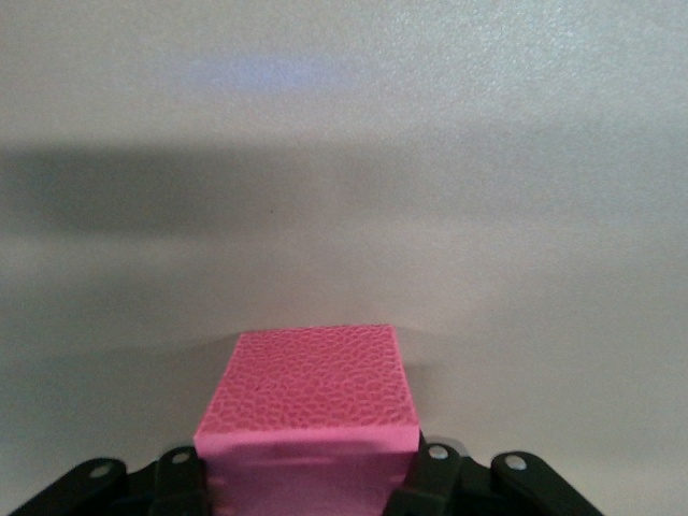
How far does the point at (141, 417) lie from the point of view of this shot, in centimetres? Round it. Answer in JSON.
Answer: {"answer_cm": 17}
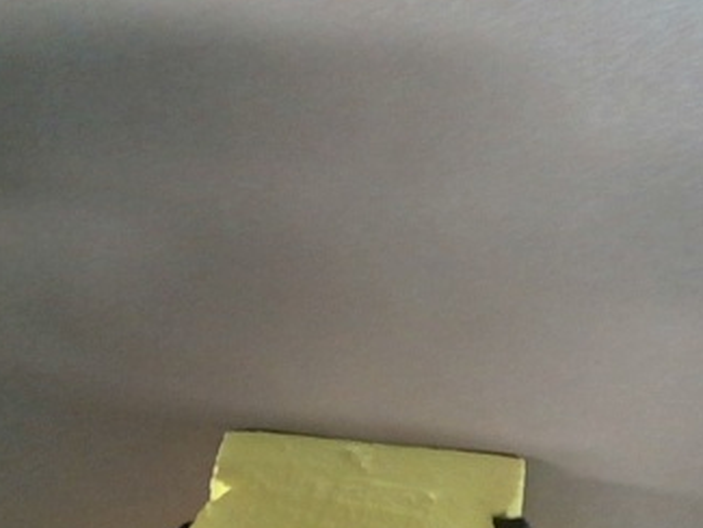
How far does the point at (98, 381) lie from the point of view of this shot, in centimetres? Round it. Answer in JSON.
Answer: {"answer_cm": 18}
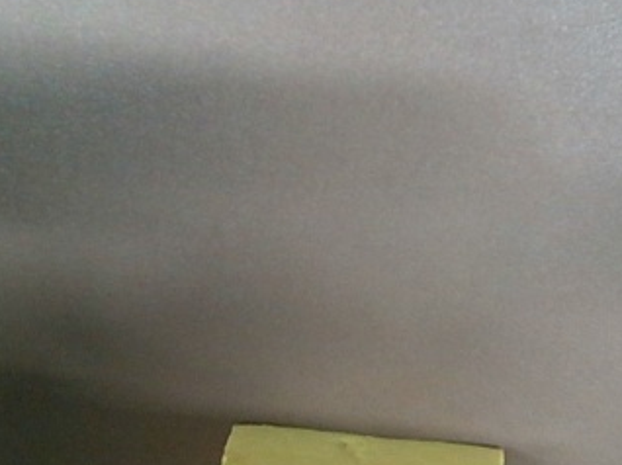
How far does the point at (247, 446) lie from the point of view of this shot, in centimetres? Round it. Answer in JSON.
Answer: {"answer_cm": 17}
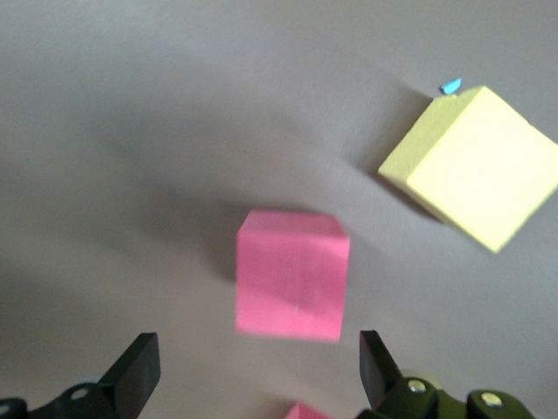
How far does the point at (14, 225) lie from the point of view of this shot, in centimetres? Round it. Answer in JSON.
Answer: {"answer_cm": 25}
